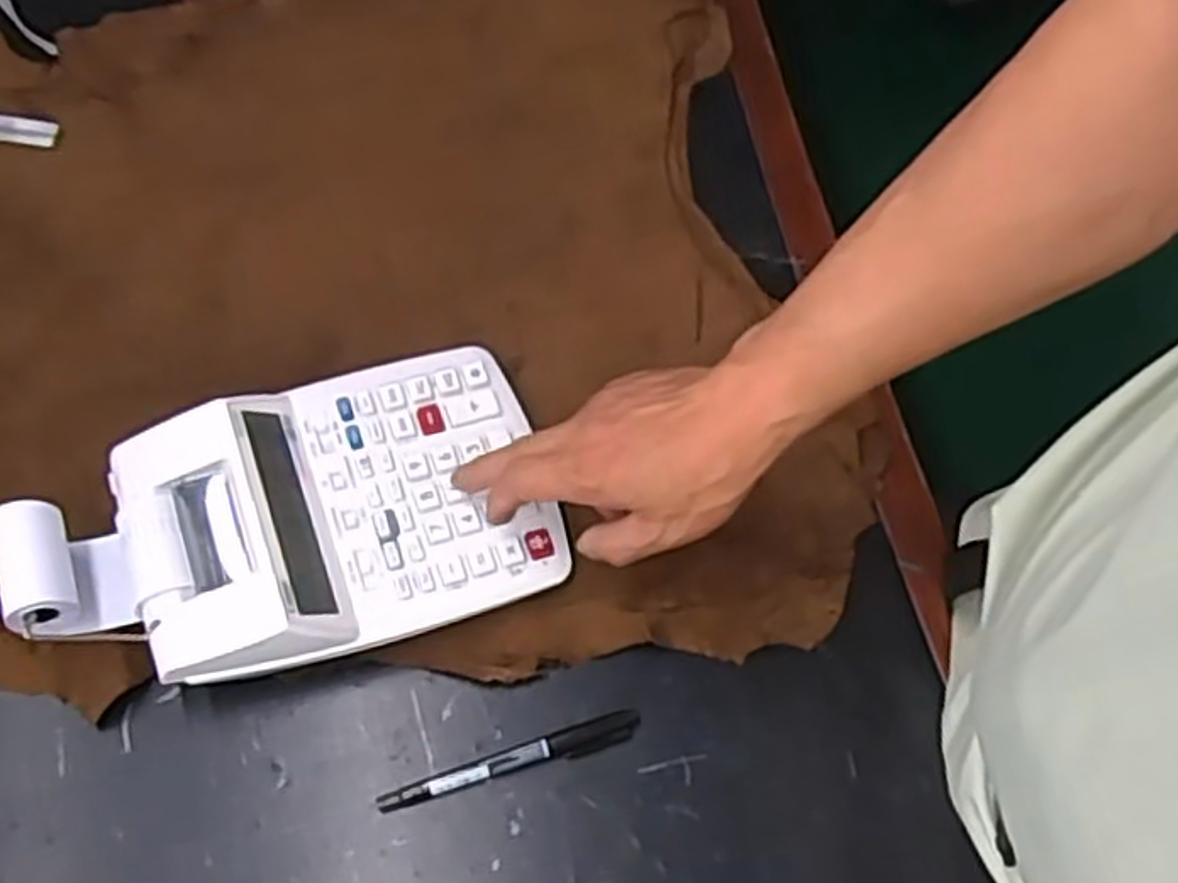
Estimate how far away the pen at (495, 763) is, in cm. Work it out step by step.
Edges: (377, 808), (640, 720)
Physical span parallel to the image plane ≈ 14.2 cm
Apparent span = sqrt((640 - 377)^2 + (808 - 720)^2) = 277 px
Focal length ≈ 1060 px
Depth = focal length * physical span / apparent span = 1060 * 14.2 / 277 = 54.3 cm
